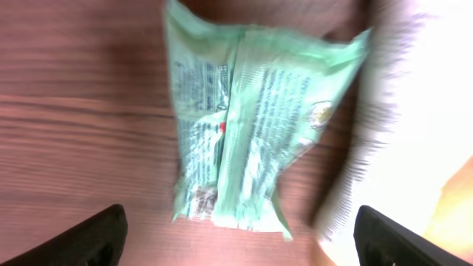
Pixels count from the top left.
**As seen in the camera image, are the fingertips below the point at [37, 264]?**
no

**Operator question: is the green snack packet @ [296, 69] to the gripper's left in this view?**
no

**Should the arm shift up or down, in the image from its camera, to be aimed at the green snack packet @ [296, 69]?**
up

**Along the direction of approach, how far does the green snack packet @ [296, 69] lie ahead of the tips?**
22 millimeters

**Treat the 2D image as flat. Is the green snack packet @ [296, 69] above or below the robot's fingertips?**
above

